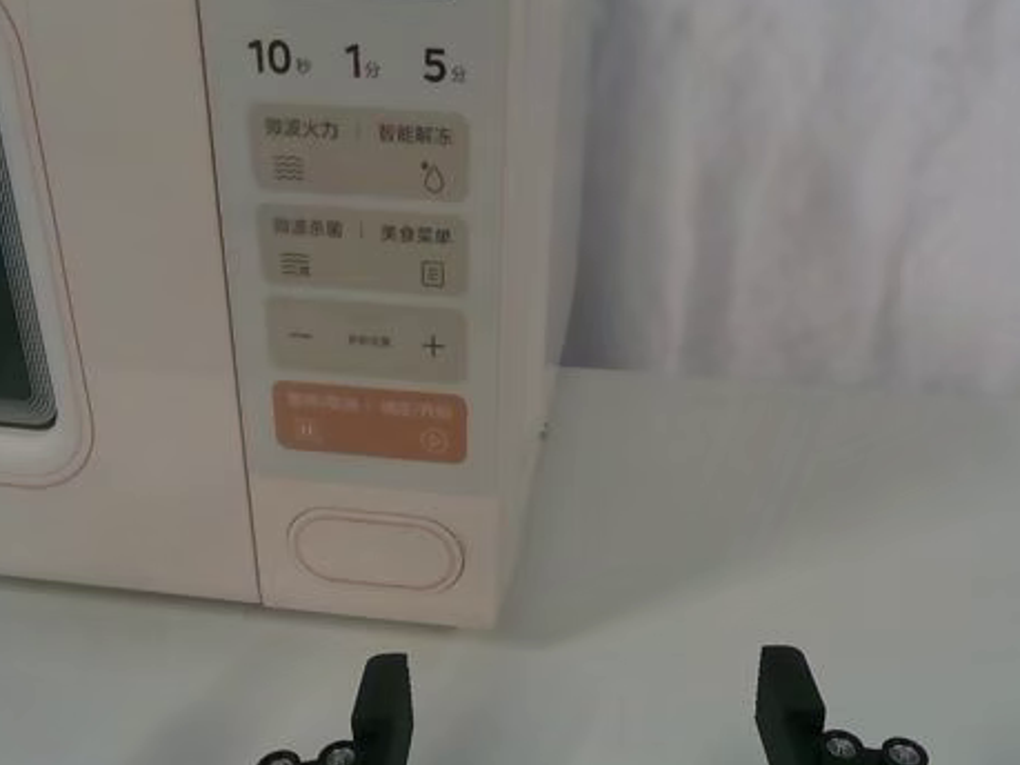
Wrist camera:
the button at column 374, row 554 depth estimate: 28 cm
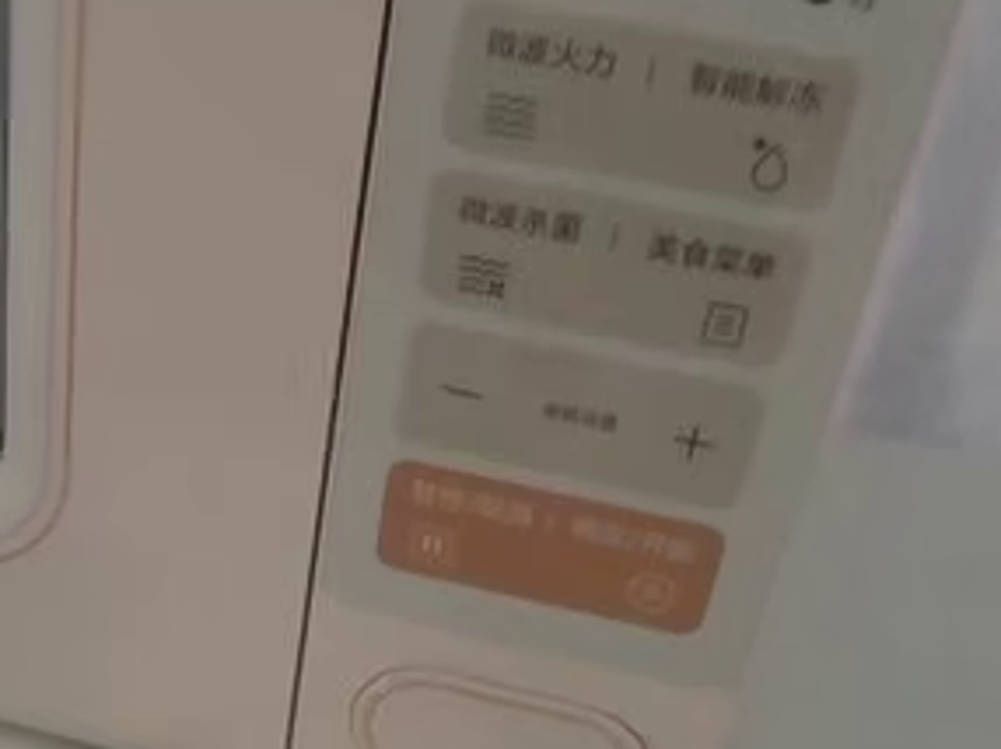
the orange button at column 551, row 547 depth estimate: 24 cm
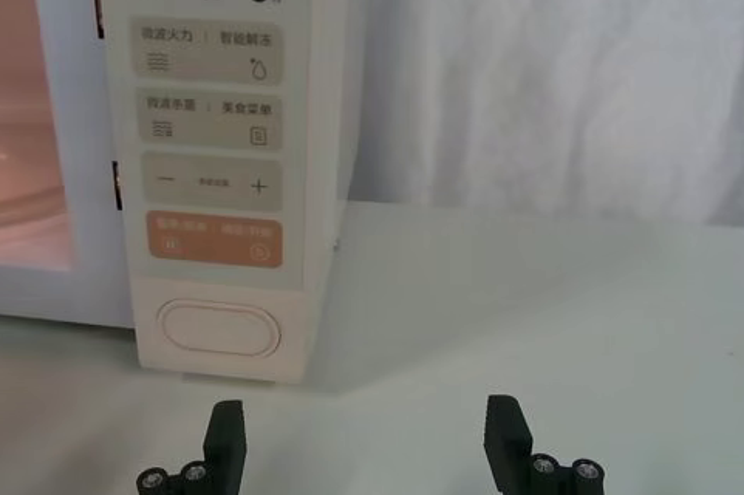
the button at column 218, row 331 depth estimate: 28 cm
